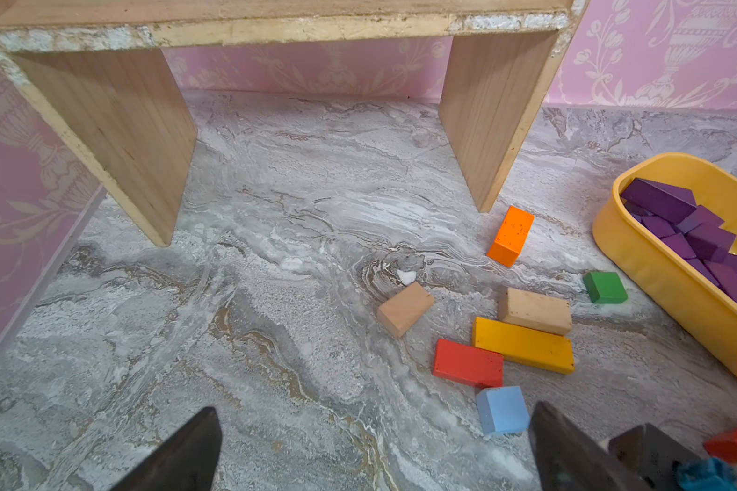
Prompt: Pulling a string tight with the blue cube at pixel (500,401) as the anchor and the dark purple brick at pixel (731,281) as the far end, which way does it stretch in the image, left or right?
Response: Right

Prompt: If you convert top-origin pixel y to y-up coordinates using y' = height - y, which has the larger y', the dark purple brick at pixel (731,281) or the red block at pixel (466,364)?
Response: The dark purple brick

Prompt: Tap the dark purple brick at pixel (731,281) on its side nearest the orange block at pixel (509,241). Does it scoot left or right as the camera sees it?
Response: Right

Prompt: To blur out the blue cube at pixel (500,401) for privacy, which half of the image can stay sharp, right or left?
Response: Left

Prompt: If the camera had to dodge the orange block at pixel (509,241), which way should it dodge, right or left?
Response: Left

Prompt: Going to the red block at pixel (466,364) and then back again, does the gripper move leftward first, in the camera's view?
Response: No

